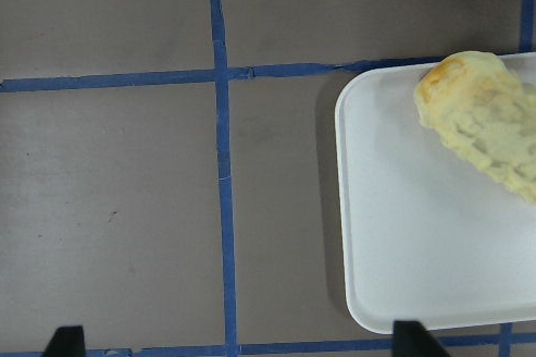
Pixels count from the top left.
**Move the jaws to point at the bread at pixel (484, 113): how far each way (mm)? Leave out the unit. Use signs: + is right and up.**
190, 67

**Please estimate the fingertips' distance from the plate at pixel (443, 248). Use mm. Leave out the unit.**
323

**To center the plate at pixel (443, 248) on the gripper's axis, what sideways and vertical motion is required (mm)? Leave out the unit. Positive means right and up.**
192, -47

